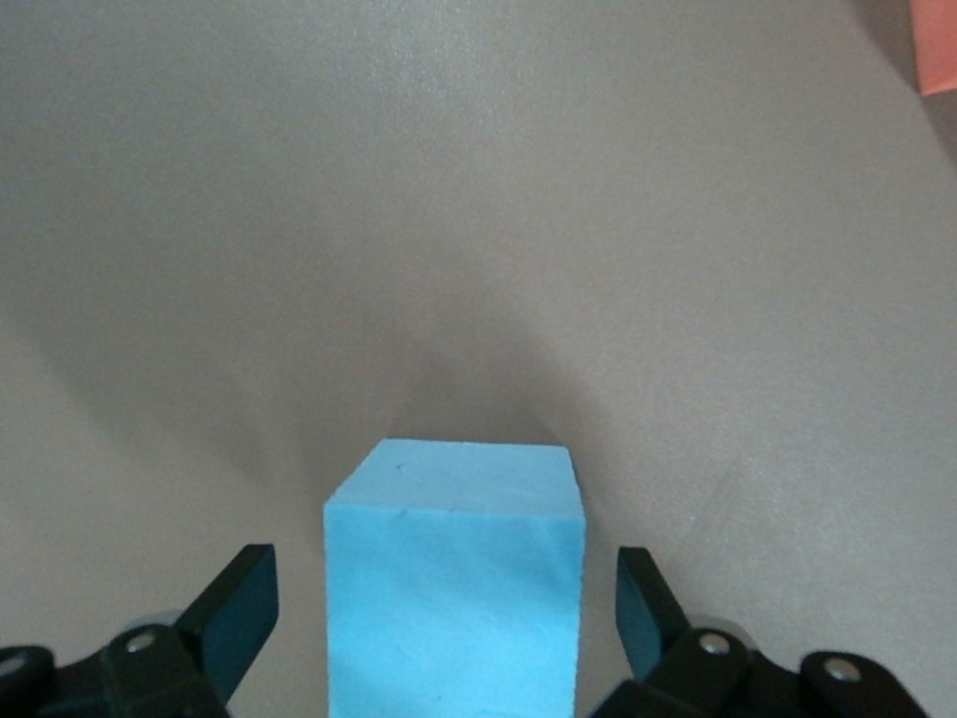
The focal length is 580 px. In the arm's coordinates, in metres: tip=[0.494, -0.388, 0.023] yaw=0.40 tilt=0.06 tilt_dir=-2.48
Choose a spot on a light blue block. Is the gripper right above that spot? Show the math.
Light blue block: at (456, 539)
Spot straight below the gripper: (446, 584)
Offset right in the image ~ 0.006 m
Offset up in the image ~ 0.026 m
Image right, in the arm's axes = (cos(yaw), sin(yaw)) = (cos(0.40), sin(0.40)) = (0.921, 0.389)
Image up, in the arm's axes = (-sin(yaw), cos(yaw)) = (-0.389, 0.921)
Move = offset right * image right + offset up * image up = 0.006 * (0.921, 0.389) + 0.026 * (-0.389, 0.921) = (-0.005, 0.026) m
Target = tip + move = (0.494, -0.388) + (-0.005, 0.026) = (0.489, -0.362) m
Length of the move = sqrt((-0.005)**2 + 0.026**2) = 0.026 m
Lined up (within 0.02 m)? 0.026 >= 0.02, so no
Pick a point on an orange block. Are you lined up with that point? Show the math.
Orange block: at (932, 36)
Spot straight below the gripper: (446, 584)
Offset right in the image ~ 0.136 m
Offset up in the image ~ 0.151 m
Image right, in the arm's axes = (cos(yaw), sin(yaw)) = (cos(0.40), sin(0.40)) = (0.921, 0.389)
Image up, in the arm's axes = (-sin(yaw), cos(yaw)) = (-0.389, 0.921)
Move = offset right * image right + offset up * image up = 0.136 * (0.921, 0.389) + 0.151 * (-0.389, 0.921) = (0.067, 0.192) m
Target = tip + move = (0.494, -0.388) + (0.067, 0.192) = (0.561, -0.196) m
Length of the move = sqrt(0.067**2 + 0.192**2) = 0.203 m
Lined up (within 0.02 m)? 0.203 >= 0.02, so no
